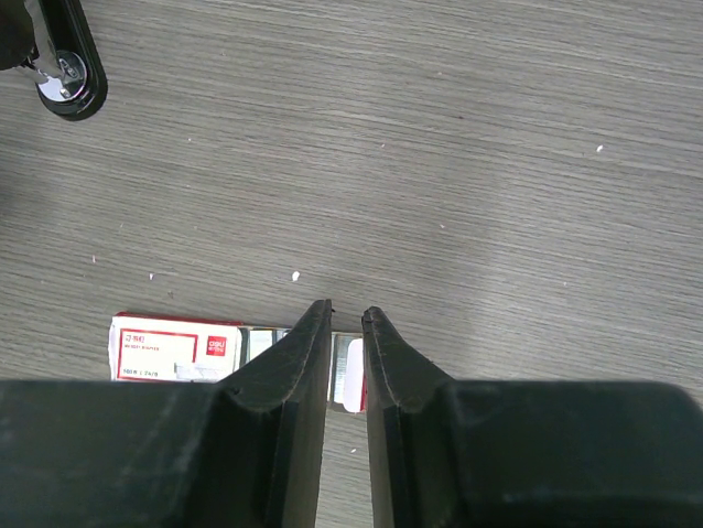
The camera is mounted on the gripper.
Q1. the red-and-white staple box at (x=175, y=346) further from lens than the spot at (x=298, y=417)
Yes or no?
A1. Yes

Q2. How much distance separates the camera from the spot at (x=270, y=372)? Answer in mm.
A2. 87 mm

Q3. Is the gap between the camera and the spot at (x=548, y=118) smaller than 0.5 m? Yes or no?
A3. Yes

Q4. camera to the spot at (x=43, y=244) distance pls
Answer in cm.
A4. 24.2 cm

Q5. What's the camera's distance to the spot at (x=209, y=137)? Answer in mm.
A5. 237 mm

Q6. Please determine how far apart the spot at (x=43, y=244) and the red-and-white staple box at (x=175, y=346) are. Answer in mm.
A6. 101 mm

